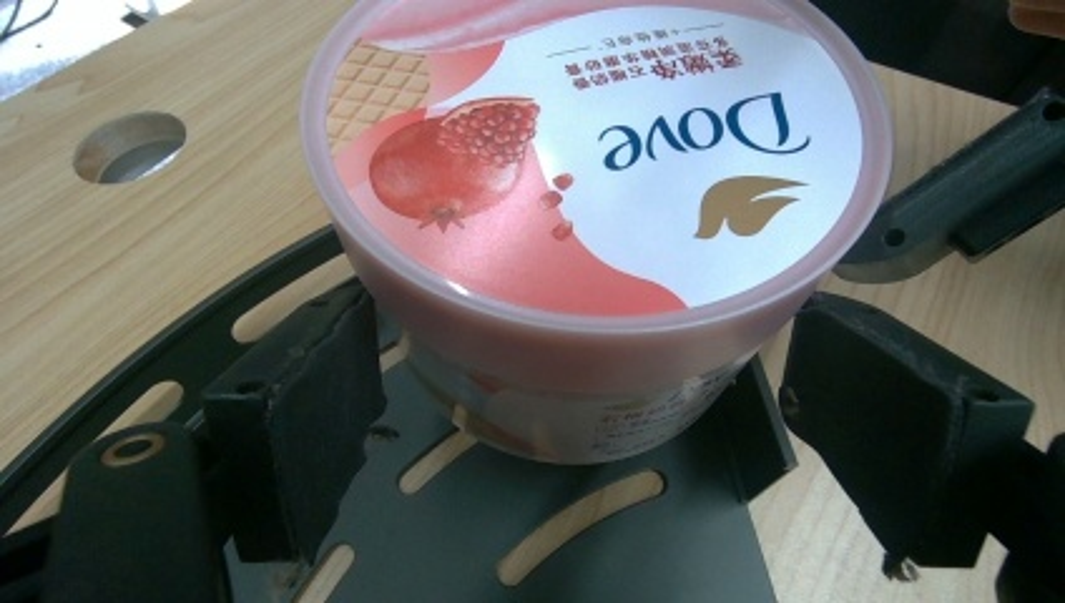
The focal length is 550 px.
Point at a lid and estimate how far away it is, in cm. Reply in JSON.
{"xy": [626, 169], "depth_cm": 7.3}
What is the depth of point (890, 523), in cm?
7.1
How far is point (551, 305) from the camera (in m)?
0.063
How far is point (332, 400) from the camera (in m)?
0.078
